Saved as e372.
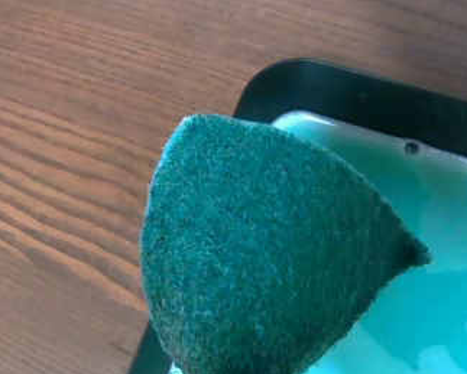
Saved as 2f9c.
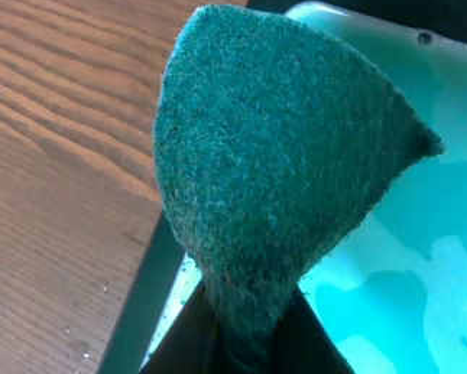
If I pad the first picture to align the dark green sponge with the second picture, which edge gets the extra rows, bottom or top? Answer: bottom
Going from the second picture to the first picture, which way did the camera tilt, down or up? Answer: up
